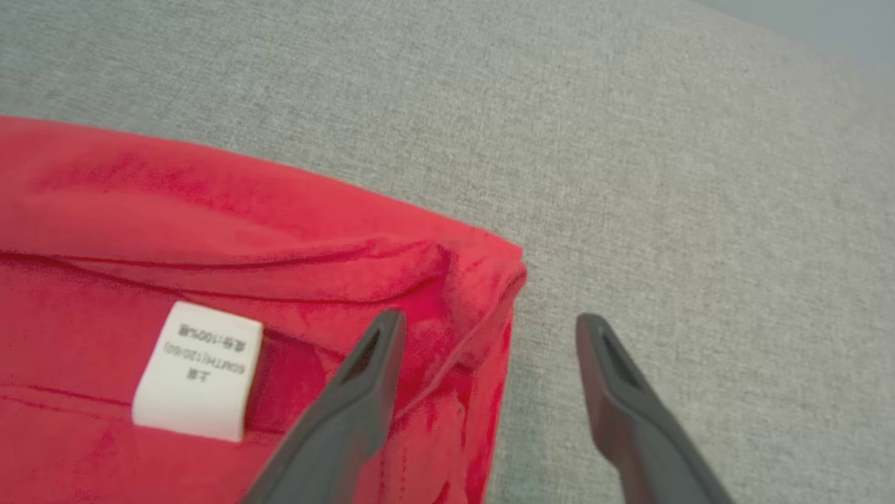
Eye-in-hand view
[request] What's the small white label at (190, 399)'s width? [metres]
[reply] 0.024
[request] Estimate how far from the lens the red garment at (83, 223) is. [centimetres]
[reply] 10.5
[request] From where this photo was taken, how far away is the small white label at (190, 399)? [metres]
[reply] 0.102
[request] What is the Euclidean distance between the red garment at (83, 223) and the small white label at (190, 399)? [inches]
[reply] 2.0
